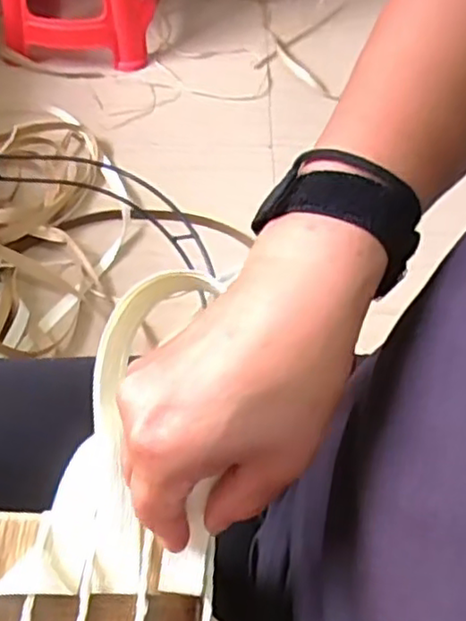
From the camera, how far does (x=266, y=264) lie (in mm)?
272

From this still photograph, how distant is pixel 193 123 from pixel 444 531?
114.7 centimetres

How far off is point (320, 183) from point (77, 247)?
860 millimetres

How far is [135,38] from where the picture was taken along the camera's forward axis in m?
1.343

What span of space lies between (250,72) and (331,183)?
3.800 feet

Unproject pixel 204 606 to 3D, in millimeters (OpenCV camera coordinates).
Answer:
(-14, 142, 320)

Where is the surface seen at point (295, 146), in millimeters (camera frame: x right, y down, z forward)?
(114, -308, 1284)

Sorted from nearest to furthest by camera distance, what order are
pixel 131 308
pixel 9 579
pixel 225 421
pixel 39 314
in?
1. pixel 225 421
2. pixel 9 579
3. pixel 131 308
4. pixel 39 314

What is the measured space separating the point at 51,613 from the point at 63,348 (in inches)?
27.71

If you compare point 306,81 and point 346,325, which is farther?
point 306,81

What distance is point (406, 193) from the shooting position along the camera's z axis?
0.272 meters

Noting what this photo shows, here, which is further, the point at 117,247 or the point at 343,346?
the point at 117,247

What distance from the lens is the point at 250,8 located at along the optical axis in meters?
1.487

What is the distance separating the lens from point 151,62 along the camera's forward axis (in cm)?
137.3

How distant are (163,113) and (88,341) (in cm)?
50.7

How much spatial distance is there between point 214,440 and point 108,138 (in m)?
1.088

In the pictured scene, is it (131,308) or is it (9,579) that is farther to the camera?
(131,308)

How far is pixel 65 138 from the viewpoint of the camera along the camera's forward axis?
120.4 centimetres

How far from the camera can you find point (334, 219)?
264 mm

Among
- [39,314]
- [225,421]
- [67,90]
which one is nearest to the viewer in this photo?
[225,421]

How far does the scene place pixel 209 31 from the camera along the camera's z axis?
4.697 feet

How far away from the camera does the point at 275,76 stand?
134.6cm

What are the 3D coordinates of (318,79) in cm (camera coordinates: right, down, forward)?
(16.3, -45.0, 134.5)
